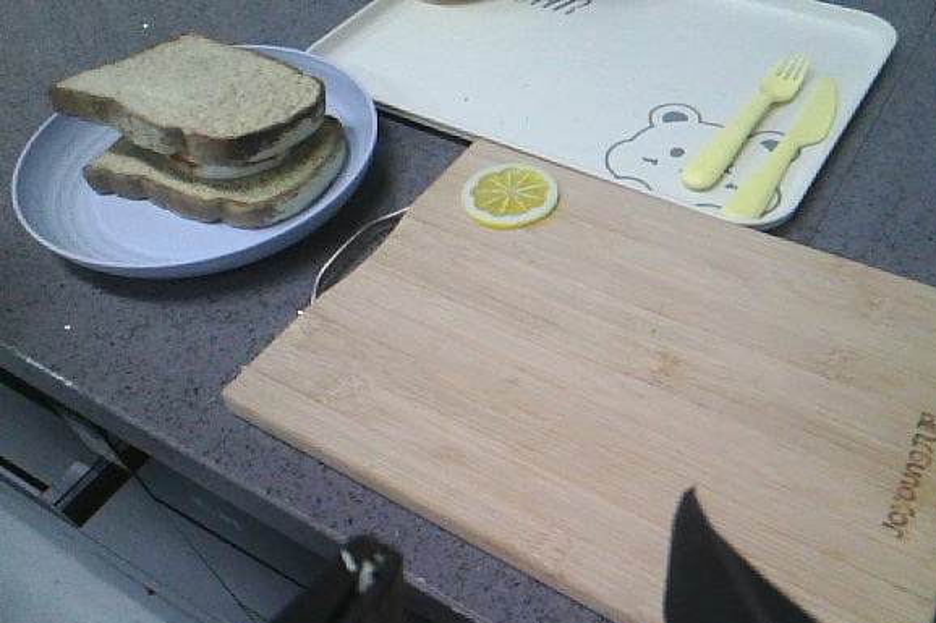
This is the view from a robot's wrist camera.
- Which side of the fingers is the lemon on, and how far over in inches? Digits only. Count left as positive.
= 0.4
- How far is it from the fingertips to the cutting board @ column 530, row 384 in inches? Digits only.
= 10.9
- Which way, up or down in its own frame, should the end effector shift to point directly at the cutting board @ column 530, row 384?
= down
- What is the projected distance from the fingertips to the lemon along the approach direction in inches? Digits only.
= 15.1
